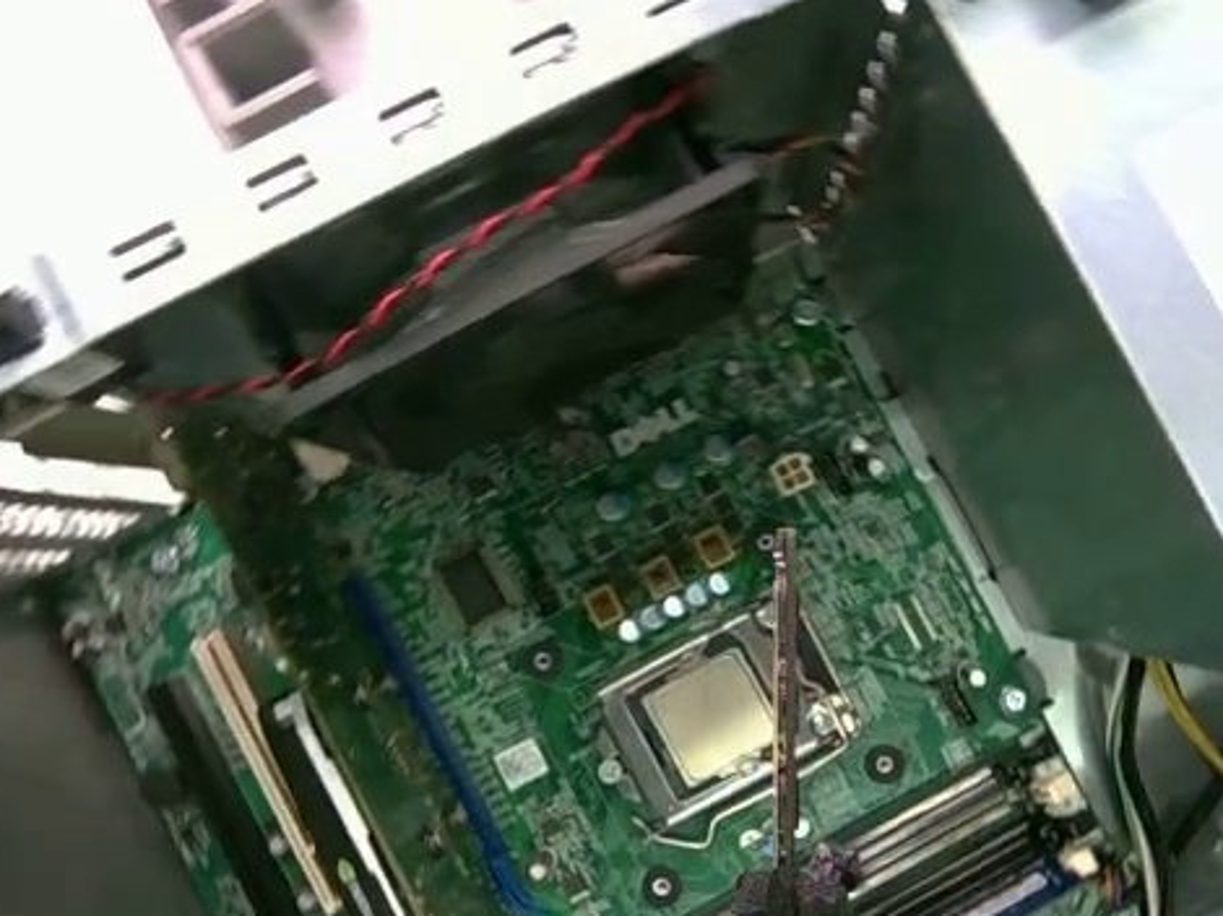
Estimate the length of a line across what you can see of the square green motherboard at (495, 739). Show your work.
True size ≈ 24.9 cm
Edges: (169, 830), (984, 604)
Apparent size = √((984 - 169)² + (830 - 604)²) = 846 px
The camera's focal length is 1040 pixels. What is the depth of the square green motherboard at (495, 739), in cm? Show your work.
Distance from the camera = focal length · true size / apparent size = 1040 · 24.9 / 846 = 30.6 cm
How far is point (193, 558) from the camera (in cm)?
30.4
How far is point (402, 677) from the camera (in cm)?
29.3
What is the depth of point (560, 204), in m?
0.17
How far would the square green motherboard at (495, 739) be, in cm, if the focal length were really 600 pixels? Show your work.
Distance from the camera = focal length · true size / apparent size = 600 · 24.9 / 846 = 17.7 cm
